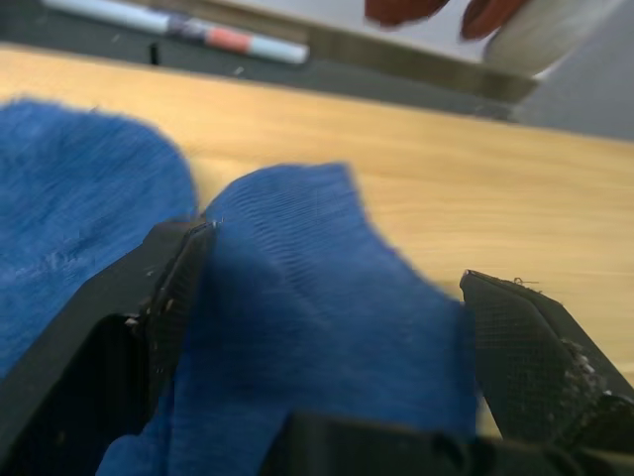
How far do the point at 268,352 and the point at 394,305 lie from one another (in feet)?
0.125

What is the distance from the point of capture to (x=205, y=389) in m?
0.086

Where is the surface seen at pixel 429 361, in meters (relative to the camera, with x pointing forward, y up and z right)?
(0.104, -0.033, 0.029)

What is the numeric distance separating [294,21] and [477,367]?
3.194 ft

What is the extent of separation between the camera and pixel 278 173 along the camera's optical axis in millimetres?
129

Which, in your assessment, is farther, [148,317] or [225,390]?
[225,390]

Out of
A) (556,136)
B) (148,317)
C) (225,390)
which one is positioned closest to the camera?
(148,317)

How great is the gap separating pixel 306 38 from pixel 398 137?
2.862 feet

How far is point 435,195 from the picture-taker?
15.8 cm

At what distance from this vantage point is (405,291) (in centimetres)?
11.4

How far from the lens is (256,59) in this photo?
3.167ft

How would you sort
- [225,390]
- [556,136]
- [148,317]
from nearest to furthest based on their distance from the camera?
[148,317] → [225,390] → [556,136]

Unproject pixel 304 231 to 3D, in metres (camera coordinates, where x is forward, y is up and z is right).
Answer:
(0.117, 0.002, -0.005)

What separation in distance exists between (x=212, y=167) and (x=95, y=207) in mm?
44

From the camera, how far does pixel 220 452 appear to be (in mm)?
80

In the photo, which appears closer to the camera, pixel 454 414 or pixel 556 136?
pixel 454 414

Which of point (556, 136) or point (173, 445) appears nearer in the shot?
point (173, 445)

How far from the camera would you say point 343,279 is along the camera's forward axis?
0.113 metres

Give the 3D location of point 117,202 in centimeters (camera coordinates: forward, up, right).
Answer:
(10.8, 1.0, -5.7)

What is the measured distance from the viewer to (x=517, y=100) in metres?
1.030

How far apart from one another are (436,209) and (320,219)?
0.057m

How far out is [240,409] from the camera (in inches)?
3.39
